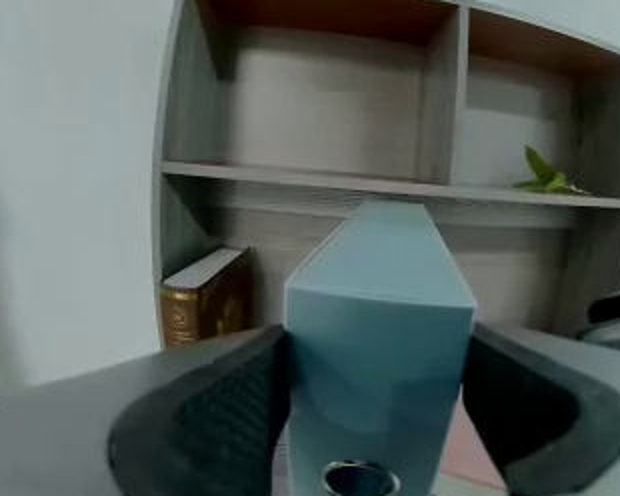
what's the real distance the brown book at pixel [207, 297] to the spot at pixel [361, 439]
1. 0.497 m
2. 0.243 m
2. 0.243 m
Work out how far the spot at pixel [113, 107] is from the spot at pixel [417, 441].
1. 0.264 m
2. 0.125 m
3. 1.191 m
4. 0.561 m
4. 0.561 m
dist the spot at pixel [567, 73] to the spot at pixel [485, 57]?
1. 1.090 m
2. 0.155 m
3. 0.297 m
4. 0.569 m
2. 0.155 m
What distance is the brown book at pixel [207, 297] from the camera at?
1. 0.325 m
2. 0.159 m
1. 0.325 m
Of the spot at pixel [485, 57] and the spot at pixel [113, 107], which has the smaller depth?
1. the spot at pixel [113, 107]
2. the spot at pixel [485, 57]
2. the spot at pixel [485, 57]
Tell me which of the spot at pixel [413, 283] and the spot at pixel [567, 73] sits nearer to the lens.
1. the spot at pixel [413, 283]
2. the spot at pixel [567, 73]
1. the spot at pixel [413, 283]
